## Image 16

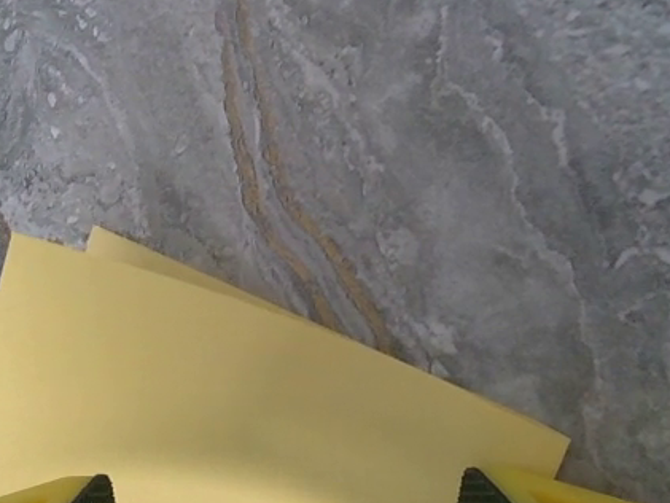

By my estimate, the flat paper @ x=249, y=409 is 107 millimetres from the camera.
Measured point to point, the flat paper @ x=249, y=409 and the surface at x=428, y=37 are 68 millimetres apart.
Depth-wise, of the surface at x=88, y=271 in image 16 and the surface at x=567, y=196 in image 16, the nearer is the surface at x=567, y=196 in image 16.
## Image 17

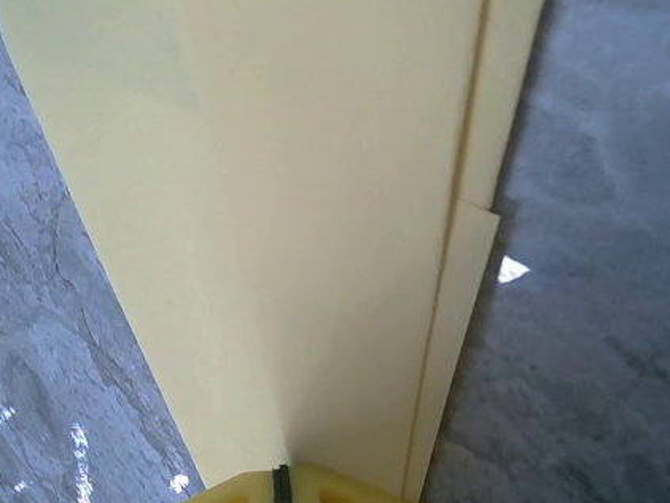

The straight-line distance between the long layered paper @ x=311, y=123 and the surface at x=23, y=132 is 77 millimetres.
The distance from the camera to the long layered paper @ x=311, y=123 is 71 millimetres.
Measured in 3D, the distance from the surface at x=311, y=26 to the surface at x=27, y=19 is 65 millimetres.
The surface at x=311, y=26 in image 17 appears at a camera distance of 67 millimetres.
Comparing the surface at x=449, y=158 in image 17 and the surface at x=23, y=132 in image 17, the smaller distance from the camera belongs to the surface at x=449, y=158 in image 17.
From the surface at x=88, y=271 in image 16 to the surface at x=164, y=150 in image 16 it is 30 millimetres.
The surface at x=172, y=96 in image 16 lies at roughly 116 millimetres from the camera.
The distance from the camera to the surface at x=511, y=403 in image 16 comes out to 94 millimetres.
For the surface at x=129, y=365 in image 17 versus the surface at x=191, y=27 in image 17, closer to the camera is the surface at x=191, y=27 in image 17.
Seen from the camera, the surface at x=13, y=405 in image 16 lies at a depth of 133 millimetres.
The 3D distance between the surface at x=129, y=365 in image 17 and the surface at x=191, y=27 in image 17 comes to 67 millimetres.
